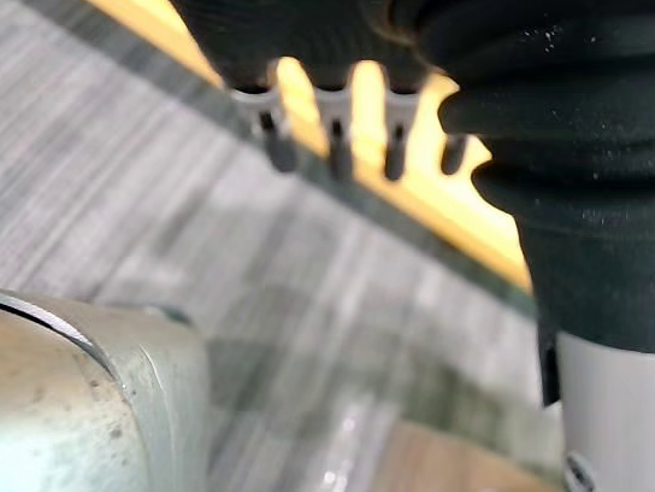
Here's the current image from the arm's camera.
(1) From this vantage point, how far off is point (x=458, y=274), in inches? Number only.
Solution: 25.5
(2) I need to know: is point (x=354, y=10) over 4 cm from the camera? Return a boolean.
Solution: true
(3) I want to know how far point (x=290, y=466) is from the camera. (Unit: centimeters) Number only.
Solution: 47.9
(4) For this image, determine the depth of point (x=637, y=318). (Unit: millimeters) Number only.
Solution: 58
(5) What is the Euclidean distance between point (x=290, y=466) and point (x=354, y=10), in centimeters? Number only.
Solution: 52.6
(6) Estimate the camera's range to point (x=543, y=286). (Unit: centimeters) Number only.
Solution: 7.1
